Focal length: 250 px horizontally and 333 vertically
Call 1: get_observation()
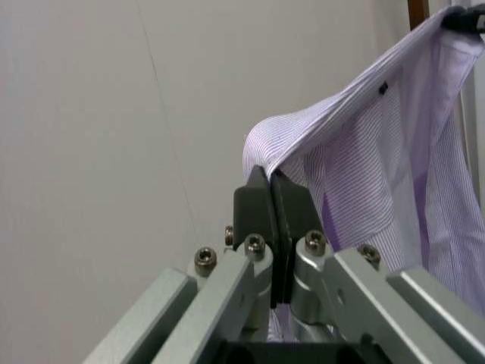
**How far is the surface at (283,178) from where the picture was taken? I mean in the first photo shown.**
Around 134mm

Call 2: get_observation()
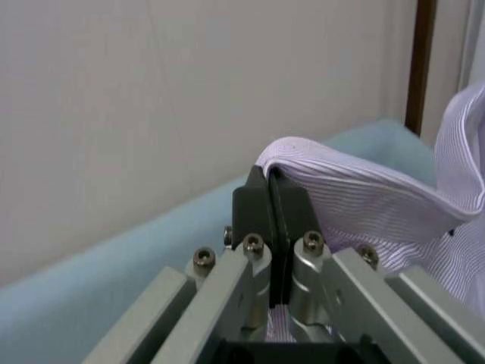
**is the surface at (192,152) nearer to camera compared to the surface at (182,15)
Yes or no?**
No

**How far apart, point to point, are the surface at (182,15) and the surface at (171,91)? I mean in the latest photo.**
Around 115mm

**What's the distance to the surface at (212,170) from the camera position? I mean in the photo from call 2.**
Around 608mm

